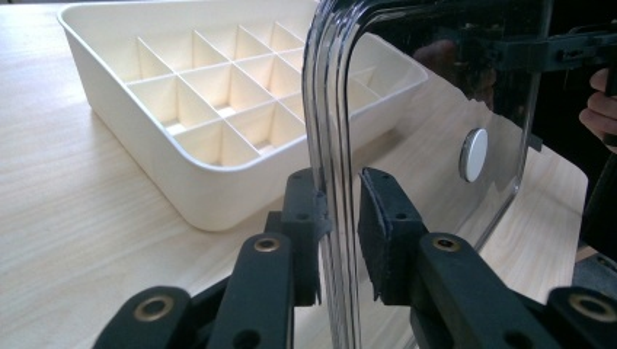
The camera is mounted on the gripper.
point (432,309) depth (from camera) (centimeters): 7
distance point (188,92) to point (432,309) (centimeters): 25
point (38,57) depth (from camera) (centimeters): 30
